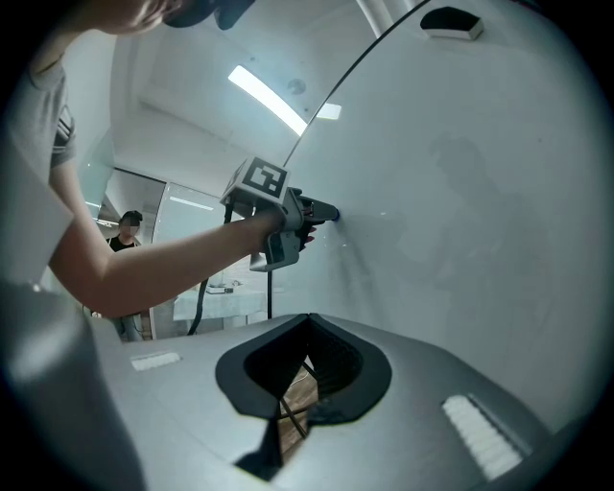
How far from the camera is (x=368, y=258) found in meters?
0.241

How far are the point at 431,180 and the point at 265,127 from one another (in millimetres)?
2723

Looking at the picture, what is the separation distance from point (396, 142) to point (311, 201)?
180 millimetres

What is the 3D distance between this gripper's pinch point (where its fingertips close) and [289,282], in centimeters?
47.0

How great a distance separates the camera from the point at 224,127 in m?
1.844

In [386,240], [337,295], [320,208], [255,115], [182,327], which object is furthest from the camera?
[255,115]

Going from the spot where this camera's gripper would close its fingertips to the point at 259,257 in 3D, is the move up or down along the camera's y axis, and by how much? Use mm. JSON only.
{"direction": "up", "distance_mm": 31}

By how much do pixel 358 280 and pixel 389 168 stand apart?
20.6 centimetres

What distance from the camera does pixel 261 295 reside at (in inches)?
84.65

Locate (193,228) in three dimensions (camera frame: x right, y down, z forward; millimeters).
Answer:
(-1821, -243, 1952)

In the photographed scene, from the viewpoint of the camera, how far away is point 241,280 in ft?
8.226

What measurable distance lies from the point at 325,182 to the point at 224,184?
2.649 metres

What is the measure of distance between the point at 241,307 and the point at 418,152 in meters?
2.297

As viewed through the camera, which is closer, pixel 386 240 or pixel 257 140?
pixel 386 240

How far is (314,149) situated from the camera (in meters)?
0.452

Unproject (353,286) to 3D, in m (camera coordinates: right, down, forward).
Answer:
(0.088, 0.082, 0.268)

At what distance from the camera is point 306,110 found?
170.2 centimetres

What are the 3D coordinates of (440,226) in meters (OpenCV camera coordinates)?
(0.163, -0.021, 0.140)

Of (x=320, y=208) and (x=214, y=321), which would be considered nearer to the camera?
(x=320, y=208)

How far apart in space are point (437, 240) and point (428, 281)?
0.174 feet

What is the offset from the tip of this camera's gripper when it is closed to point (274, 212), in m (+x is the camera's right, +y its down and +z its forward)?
(-0.043, -0.101, 0.106)

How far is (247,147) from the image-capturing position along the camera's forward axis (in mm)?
2360

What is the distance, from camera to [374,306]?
0.219 metres

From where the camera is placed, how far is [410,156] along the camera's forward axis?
173mm

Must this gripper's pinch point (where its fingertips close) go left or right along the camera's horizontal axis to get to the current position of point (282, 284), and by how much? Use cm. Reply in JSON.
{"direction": "left", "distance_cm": 10.7}

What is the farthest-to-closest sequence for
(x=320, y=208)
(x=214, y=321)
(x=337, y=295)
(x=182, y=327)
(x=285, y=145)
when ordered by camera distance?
1. (x=285, y=145)
2. (x=214, y=321)
3. (x=182, y=327)
4. (x=337, y=295)
5. (x=320, y=208)

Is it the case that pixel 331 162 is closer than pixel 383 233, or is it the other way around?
pixel 383 233
